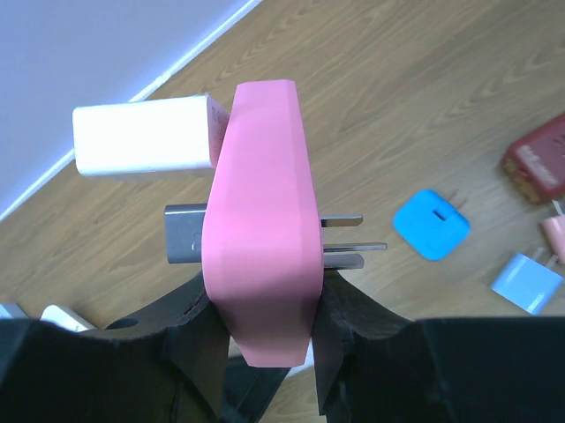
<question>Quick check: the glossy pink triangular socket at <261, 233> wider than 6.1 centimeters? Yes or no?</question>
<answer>no</answer>
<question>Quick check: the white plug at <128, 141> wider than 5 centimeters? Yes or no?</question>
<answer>no</answer>
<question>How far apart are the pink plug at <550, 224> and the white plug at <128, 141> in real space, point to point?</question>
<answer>approx. 34.9 centimeters</answer>
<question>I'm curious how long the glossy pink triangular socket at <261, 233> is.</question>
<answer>approx. 13.7 centimeters</answer>
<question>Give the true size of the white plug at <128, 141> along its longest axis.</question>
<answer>approx. 5.9 centimeters</answer>
